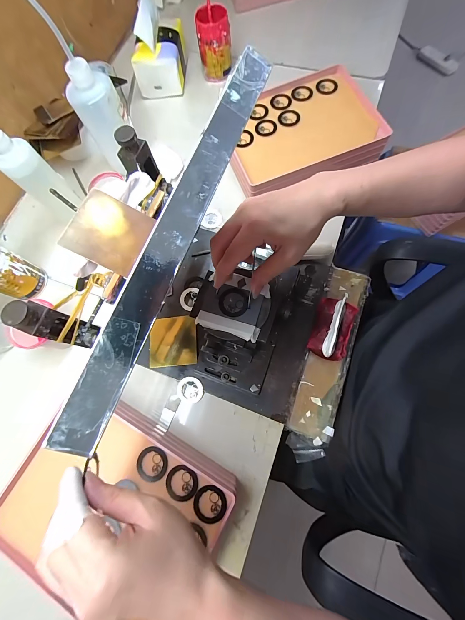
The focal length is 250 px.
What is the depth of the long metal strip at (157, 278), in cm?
12.1
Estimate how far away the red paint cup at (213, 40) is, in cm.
51.0
